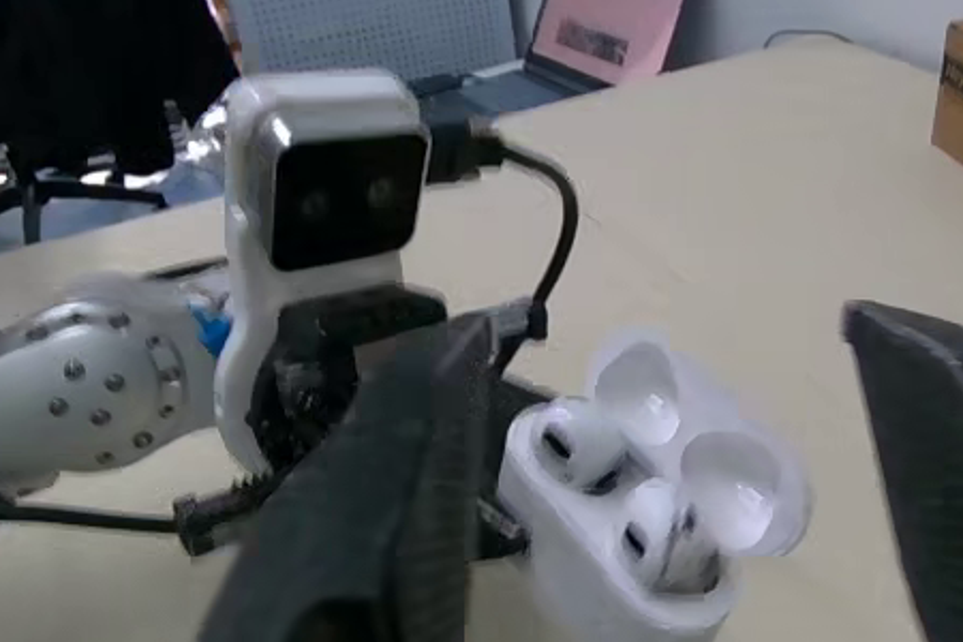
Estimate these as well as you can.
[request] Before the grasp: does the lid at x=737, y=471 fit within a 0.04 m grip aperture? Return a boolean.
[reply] true
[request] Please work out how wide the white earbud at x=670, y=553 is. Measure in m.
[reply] 0.013 m
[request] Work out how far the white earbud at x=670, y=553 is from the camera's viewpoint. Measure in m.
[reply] 0.128 m
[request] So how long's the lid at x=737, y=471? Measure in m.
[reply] 0.049 m
